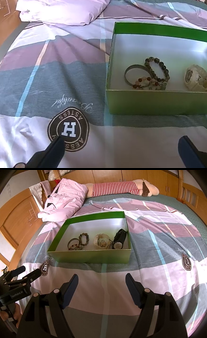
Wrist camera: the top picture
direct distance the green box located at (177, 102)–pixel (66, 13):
17 in
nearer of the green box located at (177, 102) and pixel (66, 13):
The green box located at (177, 102)
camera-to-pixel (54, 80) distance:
13 in
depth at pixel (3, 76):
15 in
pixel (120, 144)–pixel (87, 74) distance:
7 in
